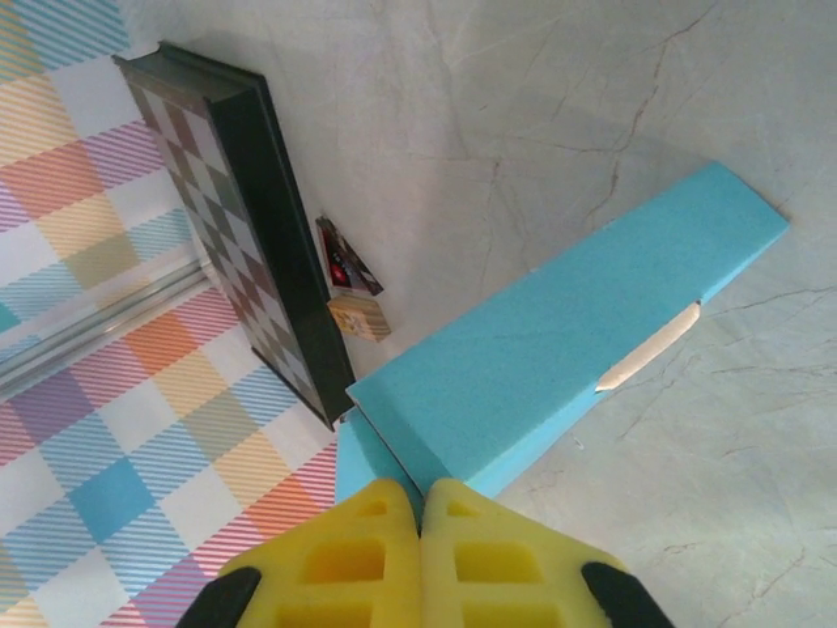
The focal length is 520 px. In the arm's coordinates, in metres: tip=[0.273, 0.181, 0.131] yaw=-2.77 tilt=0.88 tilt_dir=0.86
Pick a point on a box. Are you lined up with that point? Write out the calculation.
Box: pixel (563, 327)
Going straight down, the gripper lands at: (467, 466)
Error right in the image ≈ -0.005 m (measured in the arm's xy plane; from this camera angle, the point appears right of the landing spot)
Error up in the image ≈ 0.006 m
Image right, in the arm's axes = (cos(yaw), sin(yaw)) = (cos(-2.77), sin(-2.77)) = (-0.932, -0.363)
Image up, in the arm's axes = (-sin(yaw), cos(yaw)) = (0.363, -0.932)
Move = error right × image right + error up × image up = -0.005 × (-0.932, -0.363) + 0.006 × (0.363, -0.932) = (0.007, -0.004) m
New position = tip + move = (0.273, 0.181) + (0.007, -0.004) = (0.280, 0.177) m
Distance to move = √(0.007² + (-0.004)²) = 0.008 m
Lined up (within 0.02 m)? 0.008 < 0.02, so yes
